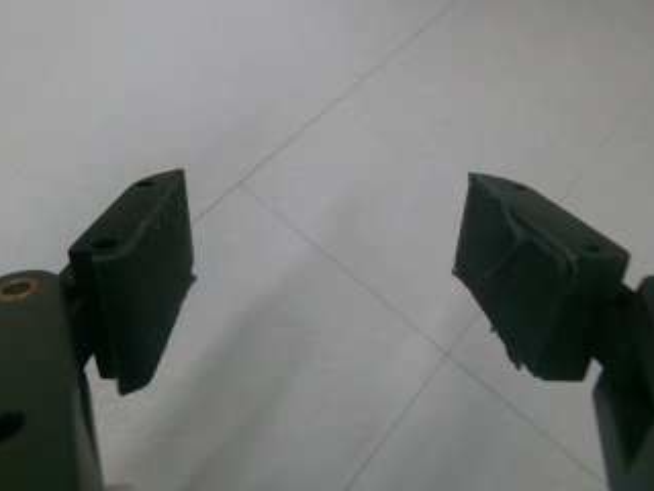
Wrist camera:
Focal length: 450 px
Along the camera's viewing axis, pixel (103, 447) is 12.0 cm out.
Straight-line distance, pixel (585, 219) to pixel (37, 318): 17.3 cm.
Pixel (585, 219) lies at roughly 16.7 cm from the camera.
Measured from the camera, pixel (483, 64) is 20.0 cm away.
The range from the camera to pixel (636, 205) is 17.2 cm.
